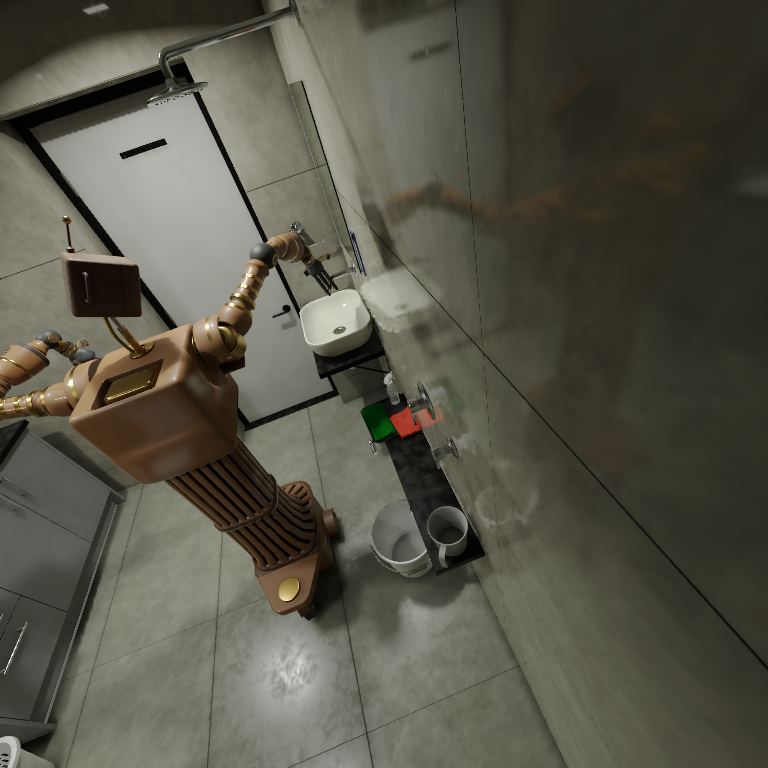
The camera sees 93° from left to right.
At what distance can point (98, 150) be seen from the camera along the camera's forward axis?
1664 millimetres

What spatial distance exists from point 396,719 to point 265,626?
724mm

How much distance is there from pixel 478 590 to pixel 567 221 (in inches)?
69.50

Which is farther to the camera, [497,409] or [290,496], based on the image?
[290,496]

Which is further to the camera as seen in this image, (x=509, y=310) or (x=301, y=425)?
(x=301, y=425)

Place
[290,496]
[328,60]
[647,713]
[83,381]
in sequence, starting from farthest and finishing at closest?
[290,496]
[83,381]
[328,60]
[647,713]

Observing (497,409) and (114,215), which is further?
(114,215)

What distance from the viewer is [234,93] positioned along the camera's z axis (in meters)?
1.534

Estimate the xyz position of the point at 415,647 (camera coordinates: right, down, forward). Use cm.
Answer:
(13.4, 112.0, 154.2)

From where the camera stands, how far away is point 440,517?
1.215 meters

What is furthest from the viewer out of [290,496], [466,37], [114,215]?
[114,215]

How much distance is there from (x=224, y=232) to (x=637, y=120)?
2.207 metres

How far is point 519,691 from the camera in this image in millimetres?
1364

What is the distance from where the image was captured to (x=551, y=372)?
0.342m

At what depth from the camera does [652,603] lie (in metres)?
0.324

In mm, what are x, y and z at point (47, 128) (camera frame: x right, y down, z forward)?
(-1463, -1111, 1577)

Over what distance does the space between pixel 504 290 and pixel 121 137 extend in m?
2.116

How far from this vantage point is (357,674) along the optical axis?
1.523 meters

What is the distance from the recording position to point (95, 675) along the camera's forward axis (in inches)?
69.94

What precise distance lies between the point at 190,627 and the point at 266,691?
0.553 meters

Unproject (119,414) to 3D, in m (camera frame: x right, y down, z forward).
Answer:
(-0.730, 0.084, 1.001)

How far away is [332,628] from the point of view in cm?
167.1

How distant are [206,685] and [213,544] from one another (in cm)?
69.0
